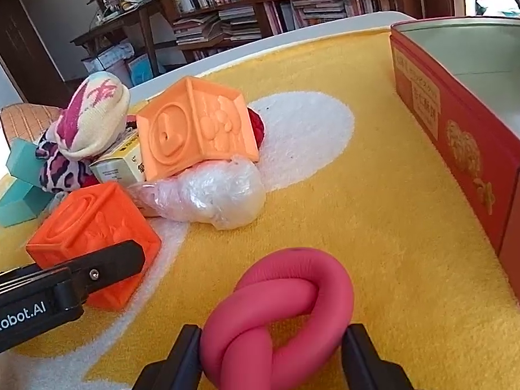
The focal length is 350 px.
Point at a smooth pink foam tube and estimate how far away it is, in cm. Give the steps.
Pixel: (279, 310)
Edge pixels: (214, 309), (310, 376)
Size in the image = √((310 - 214)² + (376 - 309)²) = 117 px
Real size ≈ 3.9 cm
Depth = focal length · real size / size in the image = 350 · 3.9 / 117 = 11.7 cm
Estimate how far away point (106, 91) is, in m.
0.19
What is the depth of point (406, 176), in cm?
18.8
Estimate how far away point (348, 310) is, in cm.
11.9
